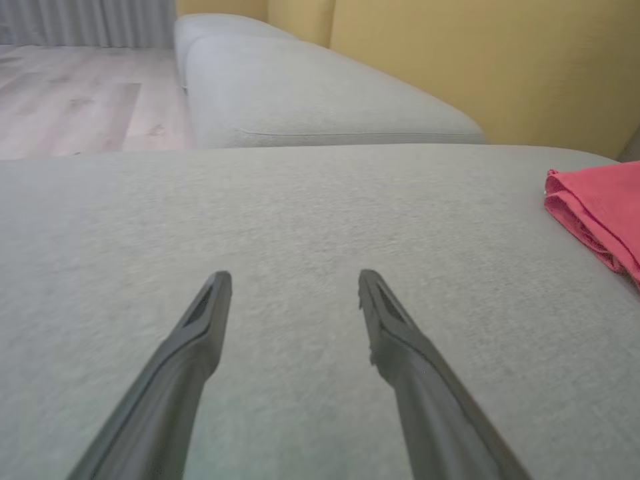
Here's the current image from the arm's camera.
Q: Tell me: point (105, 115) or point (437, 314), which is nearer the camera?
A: Point (437, 314).
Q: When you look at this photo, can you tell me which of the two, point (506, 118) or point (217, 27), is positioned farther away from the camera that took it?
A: Point (217, 27).
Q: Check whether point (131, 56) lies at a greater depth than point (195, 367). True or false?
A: True.
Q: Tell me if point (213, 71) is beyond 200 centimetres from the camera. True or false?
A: False.
